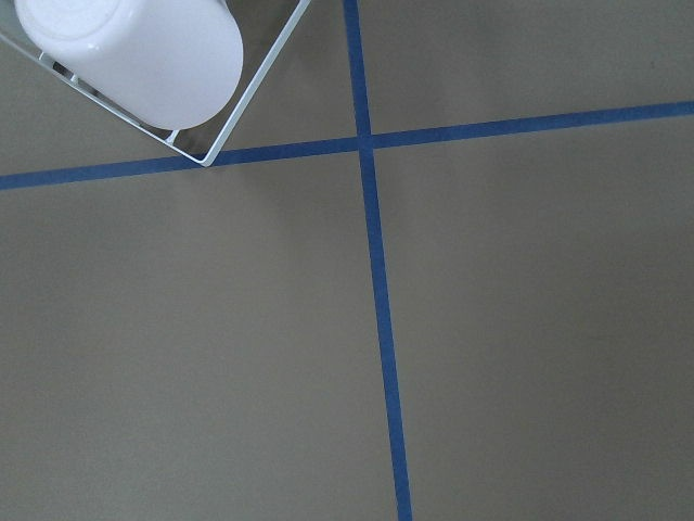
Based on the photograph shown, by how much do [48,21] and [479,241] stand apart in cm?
27.3

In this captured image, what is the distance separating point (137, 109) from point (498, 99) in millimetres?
236

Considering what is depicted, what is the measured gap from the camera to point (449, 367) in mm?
354

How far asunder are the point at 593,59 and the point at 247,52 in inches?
9.48

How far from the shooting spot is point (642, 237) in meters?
0.351

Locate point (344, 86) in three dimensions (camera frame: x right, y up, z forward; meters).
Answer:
(-0.002, 0.124, 0.352)

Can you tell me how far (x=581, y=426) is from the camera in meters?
0.354

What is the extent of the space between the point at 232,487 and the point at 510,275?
246 millimetres

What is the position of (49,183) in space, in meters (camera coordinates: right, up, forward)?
(-0.210, 0.056, 0.354)

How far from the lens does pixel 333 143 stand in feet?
1.157

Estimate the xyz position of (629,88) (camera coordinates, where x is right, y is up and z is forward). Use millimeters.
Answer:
(196, 122, 350)

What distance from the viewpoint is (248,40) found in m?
0.351

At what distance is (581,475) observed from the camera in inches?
13.95

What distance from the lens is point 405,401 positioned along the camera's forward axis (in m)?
0.355

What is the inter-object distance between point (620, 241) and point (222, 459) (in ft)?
1.044

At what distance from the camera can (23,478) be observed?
35.8cm

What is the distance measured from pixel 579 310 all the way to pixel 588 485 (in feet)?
0.406

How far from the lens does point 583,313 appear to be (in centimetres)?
35.3
